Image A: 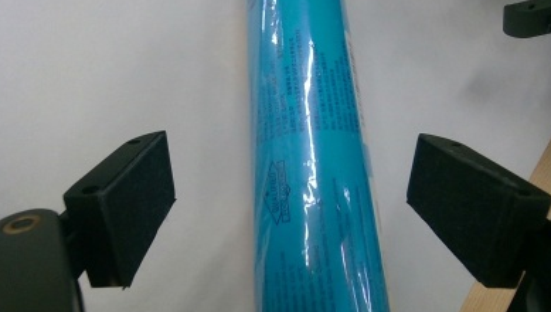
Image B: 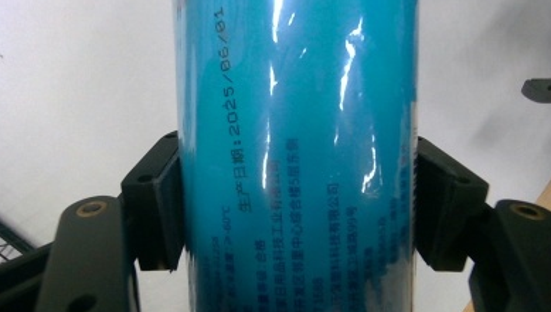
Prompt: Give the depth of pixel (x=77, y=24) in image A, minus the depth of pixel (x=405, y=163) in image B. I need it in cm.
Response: 13.7 cm.

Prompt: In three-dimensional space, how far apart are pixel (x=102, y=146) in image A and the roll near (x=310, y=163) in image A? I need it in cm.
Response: 13.1 cm.

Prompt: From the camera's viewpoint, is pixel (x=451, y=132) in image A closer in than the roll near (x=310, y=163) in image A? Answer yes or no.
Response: No.

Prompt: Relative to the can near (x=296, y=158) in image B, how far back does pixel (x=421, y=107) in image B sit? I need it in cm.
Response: 16.5 cm.

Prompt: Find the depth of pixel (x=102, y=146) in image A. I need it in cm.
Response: 18.3 cm.

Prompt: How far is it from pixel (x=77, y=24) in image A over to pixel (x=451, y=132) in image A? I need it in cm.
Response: 26.0 cm.

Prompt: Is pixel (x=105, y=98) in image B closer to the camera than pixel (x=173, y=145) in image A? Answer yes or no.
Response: No.

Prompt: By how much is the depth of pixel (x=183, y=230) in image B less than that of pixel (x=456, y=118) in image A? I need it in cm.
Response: 11.3 cm.

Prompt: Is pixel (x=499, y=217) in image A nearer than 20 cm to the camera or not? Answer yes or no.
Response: Yes.

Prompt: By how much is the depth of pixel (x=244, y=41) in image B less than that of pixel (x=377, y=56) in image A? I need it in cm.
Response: 15.1 cm.

